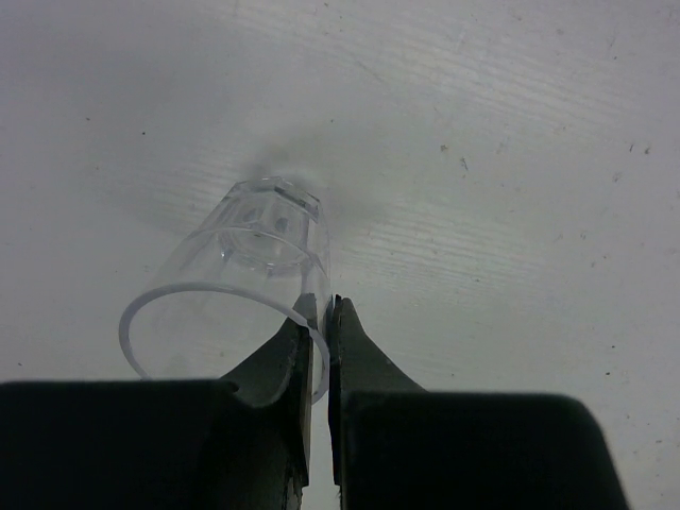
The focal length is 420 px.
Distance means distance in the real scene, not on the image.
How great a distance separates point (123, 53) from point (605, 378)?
11.79 inches

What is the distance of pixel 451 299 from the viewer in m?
0.218

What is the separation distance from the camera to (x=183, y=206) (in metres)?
0.196

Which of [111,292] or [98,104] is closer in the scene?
[98,104]

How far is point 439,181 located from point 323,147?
56 millimetres

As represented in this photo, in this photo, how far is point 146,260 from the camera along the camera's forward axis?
20.7cm

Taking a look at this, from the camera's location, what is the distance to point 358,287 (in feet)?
0.704

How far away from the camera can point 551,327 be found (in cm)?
22.7

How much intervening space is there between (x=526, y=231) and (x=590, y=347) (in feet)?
0.282

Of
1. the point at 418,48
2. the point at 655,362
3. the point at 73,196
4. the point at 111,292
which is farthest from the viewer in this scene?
the point at 655,362

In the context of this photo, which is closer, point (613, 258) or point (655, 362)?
point (613, 258)

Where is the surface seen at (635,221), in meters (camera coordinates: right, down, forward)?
(0.143, -0.018, 0.203)

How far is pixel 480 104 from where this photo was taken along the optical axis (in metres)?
0.180

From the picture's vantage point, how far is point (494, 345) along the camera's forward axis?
9.10 inches

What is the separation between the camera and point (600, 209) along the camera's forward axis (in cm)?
20.0

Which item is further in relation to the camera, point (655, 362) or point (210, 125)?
point (655, 362)

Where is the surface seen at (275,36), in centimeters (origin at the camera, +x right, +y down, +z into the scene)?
(-2.9, -9.1, 16.9)

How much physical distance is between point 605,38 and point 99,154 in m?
0.225

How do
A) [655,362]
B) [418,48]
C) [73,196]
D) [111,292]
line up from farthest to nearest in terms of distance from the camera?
[655,362] → [111,292] → [73,196] → [418,48]

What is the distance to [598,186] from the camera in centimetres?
19.6

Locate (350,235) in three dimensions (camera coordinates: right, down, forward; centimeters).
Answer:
(0.2, -1.1, 20.3)

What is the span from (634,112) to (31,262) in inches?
11.66

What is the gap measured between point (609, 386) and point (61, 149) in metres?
0.317
